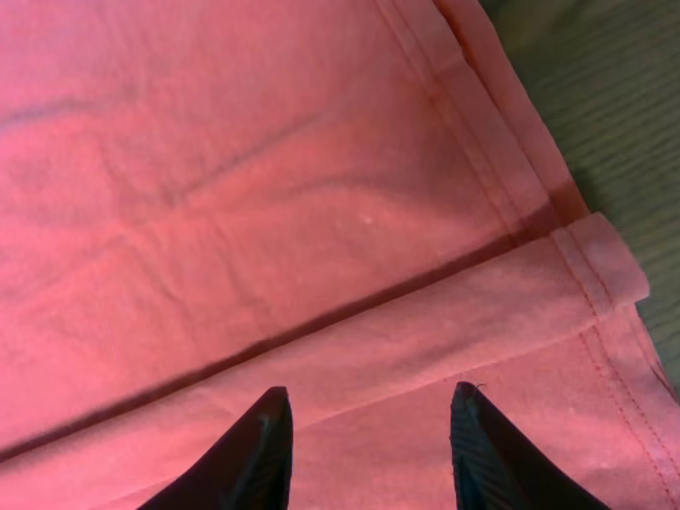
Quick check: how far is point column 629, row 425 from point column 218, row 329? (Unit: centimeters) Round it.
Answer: The direct distance between point column 629, row 425 and point column 218, row 329 works out to 17 cm.
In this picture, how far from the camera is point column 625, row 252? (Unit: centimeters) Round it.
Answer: Point column 625, row 252 lies at roughly 17 cm from the camera.
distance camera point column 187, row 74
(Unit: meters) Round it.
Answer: Looking through the camera, point column 187, row 74 is about 0.21 m away.
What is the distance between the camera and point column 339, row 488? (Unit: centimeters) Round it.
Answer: The z-distance from the camera to point column 339, row 488 is 20 cm.
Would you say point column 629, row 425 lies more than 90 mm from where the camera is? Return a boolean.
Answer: true
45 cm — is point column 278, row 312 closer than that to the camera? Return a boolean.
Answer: true
